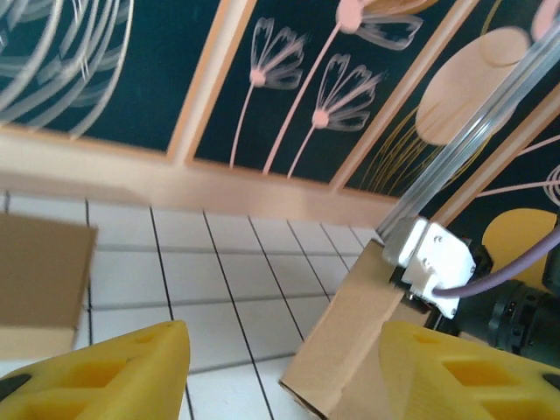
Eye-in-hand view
Q: Along the gripper's pointing direction, how far is the fingertip plane from the box @ column 45, row 254? A rough figure will do.
A: 10 in
Q: L/R offset to the box @ column 45, row 254 from the tips? A rough figure will do.
A: left: 11 in
